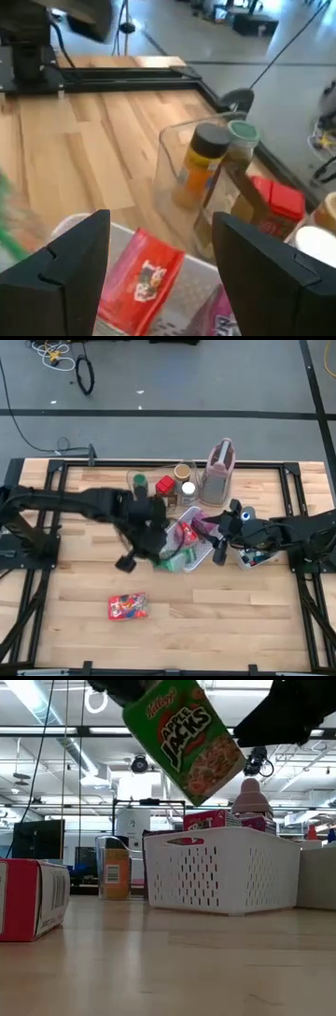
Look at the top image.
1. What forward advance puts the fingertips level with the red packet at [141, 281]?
That'd be 6.3 centimeters.
